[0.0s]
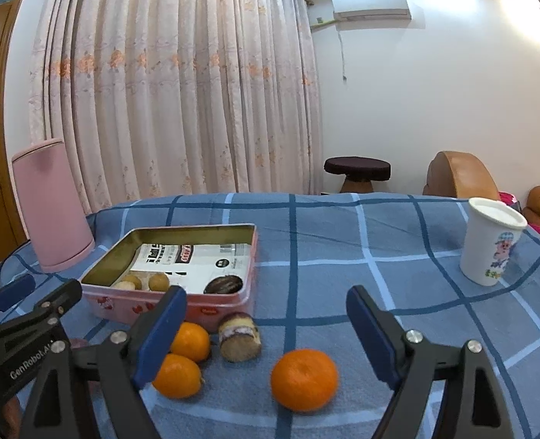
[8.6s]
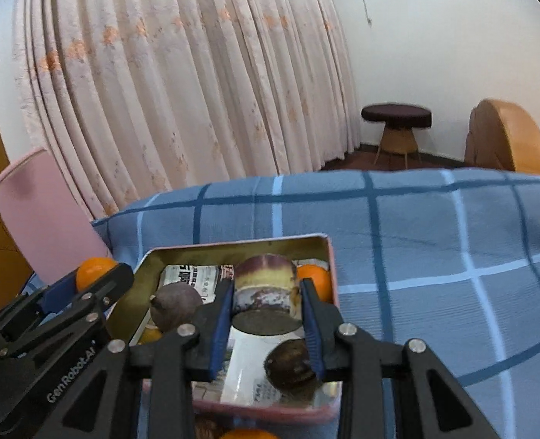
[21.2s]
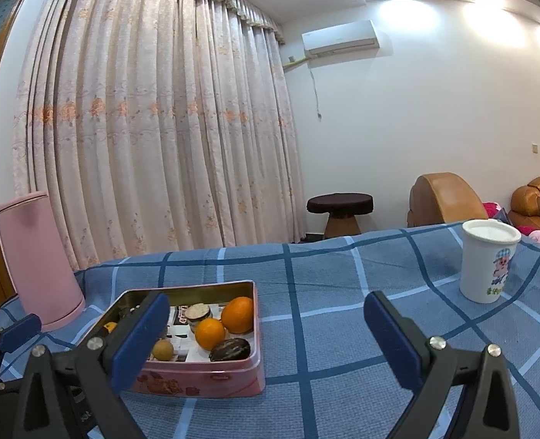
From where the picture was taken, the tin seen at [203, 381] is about 16.0 cm away.
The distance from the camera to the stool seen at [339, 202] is 195.0 cm.
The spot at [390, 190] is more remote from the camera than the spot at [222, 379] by 205.3 cm.
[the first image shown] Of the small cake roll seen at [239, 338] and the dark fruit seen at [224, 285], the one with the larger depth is the dark fruit.
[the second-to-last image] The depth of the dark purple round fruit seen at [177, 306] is 17.6 cm.
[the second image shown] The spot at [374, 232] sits 22.7 cm from the camera.
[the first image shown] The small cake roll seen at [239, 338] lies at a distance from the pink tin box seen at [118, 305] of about 13.7 cm.
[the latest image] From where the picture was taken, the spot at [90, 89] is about 75.0 cm away.
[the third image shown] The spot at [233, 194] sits 166.2 cm from the camera.
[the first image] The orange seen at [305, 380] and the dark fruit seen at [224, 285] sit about 13.0 cm from each other.
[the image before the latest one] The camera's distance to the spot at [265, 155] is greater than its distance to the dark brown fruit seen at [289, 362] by 121.5 cm.
